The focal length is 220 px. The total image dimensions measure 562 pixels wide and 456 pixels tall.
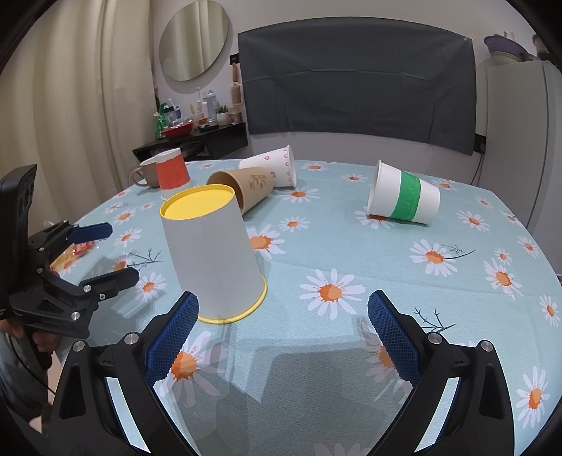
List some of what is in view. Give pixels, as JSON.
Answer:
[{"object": "green-band cup", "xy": [402, 195]}]

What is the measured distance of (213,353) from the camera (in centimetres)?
13.5

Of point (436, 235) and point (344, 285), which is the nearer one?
point (344, 285)

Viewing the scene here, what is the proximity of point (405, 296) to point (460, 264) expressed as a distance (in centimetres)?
9.8

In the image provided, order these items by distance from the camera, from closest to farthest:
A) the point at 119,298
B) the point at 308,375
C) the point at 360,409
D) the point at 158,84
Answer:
the point at 360,409 < the point at 308,375 < the point at 119,298 < the point at 158,84

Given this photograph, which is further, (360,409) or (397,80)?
(397,80)

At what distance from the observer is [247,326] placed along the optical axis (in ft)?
0.508

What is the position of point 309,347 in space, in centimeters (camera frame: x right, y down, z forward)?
(2.1, 8.0, 13.6)

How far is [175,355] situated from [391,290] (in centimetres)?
17.2

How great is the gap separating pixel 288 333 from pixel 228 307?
0.160 feet

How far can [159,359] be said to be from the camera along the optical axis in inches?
2.56

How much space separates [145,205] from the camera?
379 millimetres

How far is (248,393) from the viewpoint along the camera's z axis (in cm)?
10.9

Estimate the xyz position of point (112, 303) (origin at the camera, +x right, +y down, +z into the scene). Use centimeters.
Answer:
(-17.9, 7.5, 17.0)

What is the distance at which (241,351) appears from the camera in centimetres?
13.6

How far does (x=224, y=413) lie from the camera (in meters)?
0.096

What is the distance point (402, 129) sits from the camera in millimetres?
766

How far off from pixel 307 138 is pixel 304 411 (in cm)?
105.8
